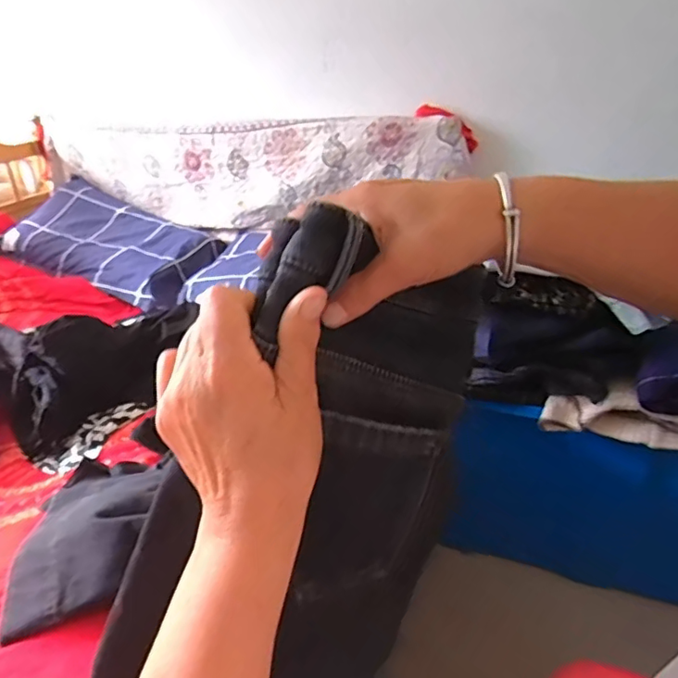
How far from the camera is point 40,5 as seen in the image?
5.582ft

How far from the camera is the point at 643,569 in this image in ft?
3.762

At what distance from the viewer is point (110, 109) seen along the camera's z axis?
2.036 metres

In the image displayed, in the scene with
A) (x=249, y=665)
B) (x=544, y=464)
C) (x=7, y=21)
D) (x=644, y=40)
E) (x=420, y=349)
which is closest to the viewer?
(x=249, y=665)

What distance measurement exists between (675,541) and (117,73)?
2092 millimetres

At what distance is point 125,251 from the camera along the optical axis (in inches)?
61.13

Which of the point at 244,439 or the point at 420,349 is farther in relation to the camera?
the point at 420,349

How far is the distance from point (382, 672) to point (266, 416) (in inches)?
39.38

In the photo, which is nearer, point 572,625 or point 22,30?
point 572,625

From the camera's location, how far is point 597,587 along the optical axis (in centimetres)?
121.5

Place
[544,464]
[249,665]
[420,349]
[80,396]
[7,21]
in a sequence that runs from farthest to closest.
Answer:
1. [7,21]
2. [544,464]
3. [80,396]
4. [420,349]
5. [249,665]

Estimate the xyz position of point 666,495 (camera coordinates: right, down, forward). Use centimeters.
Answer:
(59.2, 28.4, 103.2)

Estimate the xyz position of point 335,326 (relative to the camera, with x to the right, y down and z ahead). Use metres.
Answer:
(-0.002, -0.007, 0.313)

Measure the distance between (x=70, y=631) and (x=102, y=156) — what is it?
149.0 cm

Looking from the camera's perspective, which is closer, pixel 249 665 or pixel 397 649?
pixel 249 665

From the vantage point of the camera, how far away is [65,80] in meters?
1.900

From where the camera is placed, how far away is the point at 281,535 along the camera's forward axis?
268 millimetres

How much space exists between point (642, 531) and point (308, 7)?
1.481m

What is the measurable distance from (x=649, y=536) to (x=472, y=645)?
1.315 feet

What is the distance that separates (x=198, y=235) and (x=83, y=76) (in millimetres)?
840

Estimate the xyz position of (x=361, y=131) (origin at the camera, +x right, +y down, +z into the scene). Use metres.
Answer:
(0.056, -0.521, 1.391)

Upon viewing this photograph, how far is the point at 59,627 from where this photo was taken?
60.2 centimetres

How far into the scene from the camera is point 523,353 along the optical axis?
0.987 meters
